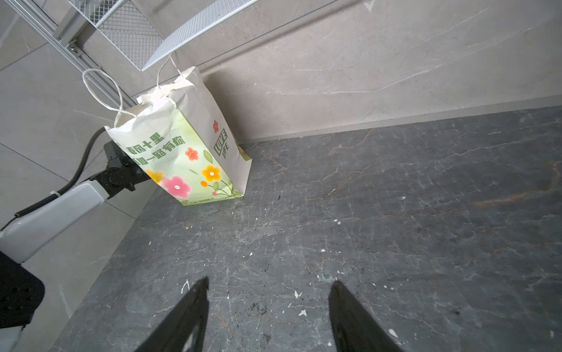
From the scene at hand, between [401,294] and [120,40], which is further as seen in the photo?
[120,40]

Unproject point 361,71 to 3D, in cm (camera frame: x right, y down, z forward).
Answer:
(17.9, -18.8, 37.8)

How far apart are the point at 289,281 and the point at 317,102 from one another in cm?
35.9

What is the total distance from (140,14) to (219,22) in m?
0.258

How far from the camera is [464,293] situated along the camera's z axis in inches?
8.90

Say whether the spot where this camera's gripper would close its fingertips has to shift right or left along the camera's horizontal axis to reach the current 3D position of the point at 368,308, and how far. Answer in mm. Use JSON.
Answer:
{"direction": "right", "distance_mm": 132}

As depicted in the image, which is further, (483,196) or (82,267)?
(82,267)

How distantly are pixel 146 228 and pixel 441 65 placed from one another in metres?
0.773

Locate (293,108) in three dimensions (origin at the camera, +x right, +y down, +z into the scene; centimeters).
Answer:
(6.2, -16.0, 49.2)

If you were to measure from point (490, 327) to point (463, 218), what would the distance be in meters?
0.115

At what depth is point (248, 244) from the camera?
1.294ft

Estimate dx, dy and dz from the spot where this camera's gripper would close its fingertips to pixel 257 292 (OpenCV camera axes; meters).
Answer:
(-0.018, 0.133, 0.238)

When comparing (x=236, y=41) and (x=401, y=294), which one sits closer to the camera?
(x=401, y=294)

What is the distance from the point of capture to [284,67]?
422 millimetres

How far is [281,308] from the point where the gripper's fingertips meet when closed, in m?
0.251

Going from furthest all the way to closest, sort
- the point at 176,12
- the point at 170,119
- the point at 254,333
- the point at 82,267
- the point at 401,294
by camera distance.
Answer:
the point at 82,267 → the point at 176,12 → the point at 170,119 → the point at 254,333 → the point at 401,294

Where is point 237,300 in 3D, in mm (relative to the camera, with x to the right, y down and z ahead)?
(-53, 200, 339)

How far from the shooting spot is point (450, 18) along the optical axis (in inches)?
11.29

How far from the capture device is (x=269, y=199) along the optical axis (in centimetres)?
43.7

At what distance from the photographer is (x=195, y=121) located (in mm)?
368

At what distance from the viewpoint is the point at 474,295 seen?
0.222 metres

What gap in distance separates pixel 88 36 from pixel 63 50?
94 mm

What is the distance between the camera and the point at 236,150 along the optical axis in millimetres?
483

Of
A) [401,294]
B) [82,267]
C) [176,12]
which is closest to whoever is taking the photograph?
[401,294]

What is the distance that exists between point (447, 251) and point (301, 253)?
0.646 ft

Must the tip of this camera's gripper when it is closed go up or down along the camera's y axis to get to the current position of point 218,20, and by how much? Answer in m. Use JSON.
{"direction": "up", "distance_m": 0.252}

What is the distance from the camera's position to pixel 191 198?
20.21 inches
